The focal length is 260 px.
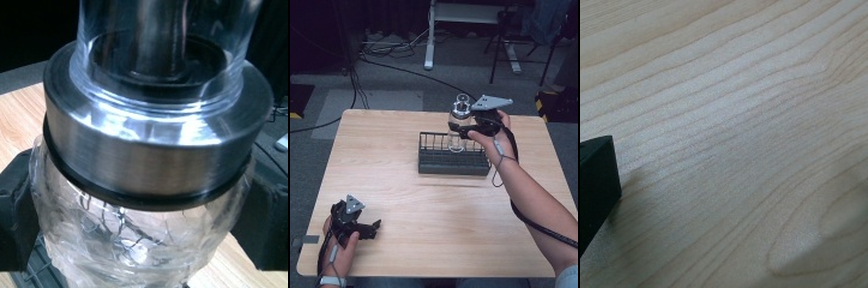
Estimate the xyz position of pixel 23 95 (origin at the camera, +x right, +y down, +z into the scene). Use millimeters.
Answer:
(-234, -95, 478)

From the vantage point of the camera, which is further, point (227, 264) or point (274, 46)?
point (274, 46)

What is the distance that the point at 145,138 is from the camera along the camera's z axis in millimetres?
50

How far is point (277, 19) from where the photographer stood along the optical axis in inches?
71.60

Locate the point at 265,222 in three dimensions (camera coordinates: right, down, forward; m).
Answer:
(0.033, 0.021, 0.077)

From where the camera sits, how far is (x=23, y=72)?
5.547 ft

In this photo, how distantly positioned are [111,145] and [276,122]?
6.252 ft

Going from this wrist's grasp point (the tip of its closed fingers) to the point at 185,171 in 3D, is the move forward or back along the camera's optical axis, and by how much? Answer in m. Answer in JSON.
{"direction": "back", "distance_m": 0.058}

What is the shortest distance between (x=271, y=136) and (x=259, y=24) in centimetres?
81.3

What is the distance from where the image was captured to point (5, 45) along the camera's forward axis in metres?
1.521

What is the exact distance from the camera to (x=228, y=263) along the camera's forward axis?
1.052 ft

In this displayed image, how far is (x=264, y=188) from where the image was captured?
77 millimetres

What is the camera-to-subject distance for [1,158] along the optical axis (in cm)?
35.8

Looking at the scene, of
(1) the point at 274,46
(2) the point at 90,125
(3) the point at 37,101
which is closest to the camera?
(2) the point at 90,125

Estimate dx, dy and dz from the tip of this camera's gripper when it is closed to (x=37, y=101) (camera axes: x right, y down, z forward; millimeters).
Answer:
(-193, -88, 361)

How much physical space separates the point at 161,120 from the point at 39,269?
232mm

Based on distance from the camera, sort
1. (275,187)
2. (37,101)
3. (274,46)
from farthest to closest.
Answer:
(274,46)
(37,101)
(275,187)

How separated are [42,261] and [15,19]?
1670 millimetres

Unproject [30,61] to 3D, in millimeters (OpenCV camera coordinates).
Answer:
(-793, -578, 1729)

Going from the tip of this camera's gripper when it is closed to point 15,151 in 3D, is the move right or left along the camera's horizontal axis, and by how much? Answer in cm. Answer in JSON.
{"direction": "left", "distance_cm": 18.7}

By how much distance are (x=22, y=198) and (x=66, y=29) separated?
2005 millimetres

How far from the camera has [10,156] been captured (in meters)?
0.363

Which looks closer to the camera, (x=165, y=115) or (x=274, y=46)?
(x=165, y=115)

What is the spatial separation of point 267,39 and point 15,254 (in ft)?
7.112

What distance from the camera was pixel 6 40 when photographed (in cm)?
151.0

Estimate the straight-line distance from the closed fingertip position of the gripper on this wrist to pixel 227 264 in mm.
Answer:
267

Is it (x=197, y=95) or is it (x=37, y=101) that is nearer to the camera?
(x=197, y=95)
